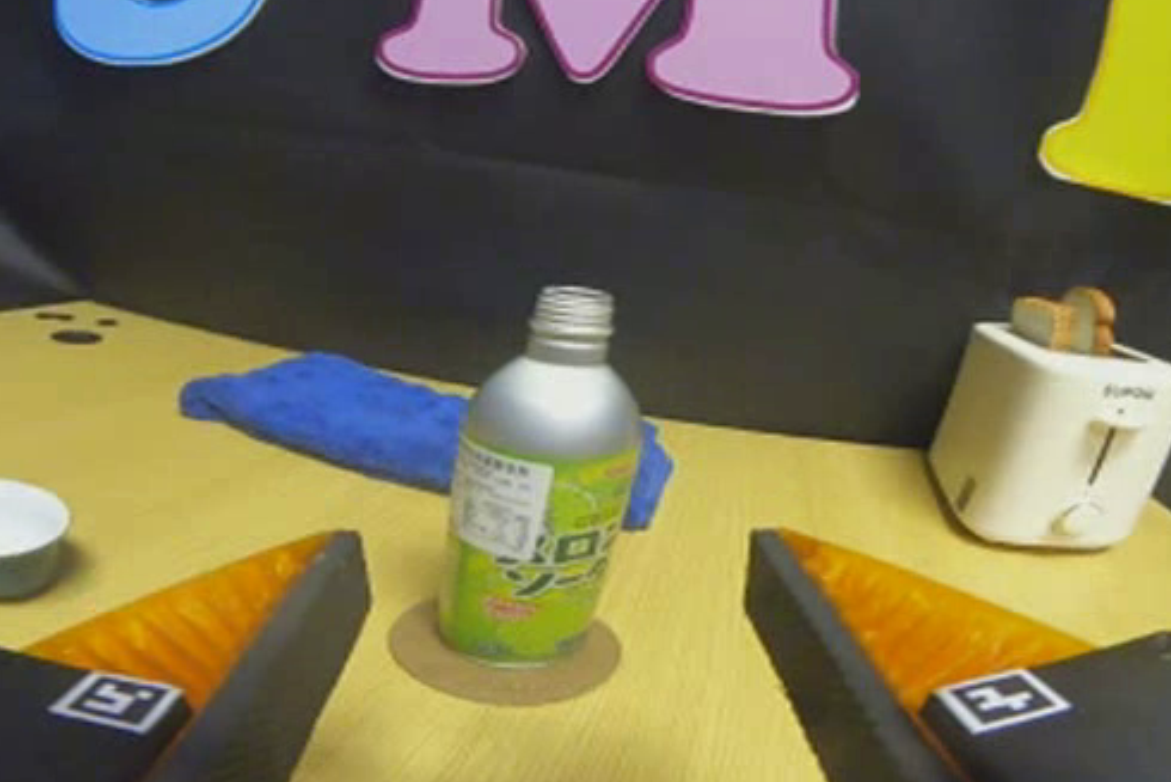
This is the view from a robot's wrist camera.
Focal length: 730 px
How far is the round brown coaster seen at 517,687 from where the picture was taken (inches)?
9.7 inches.
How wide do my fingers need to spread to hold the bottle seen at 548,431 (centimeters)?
6.0 centimeters.
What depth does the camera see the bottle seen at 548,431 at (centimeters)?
23.1 centimeters.
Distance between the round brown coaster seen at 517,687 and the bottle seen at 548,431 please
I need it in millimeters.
126 millimeters.
